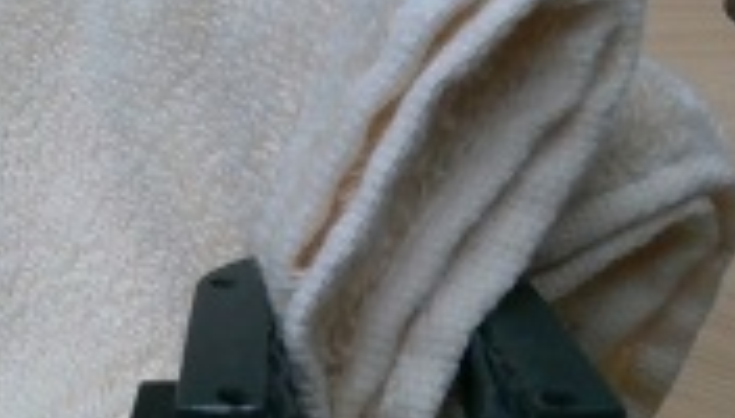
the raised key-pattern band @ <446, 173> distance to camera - raised key-pattern band not found
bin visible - no
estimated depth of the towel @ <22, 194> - 0.141 m
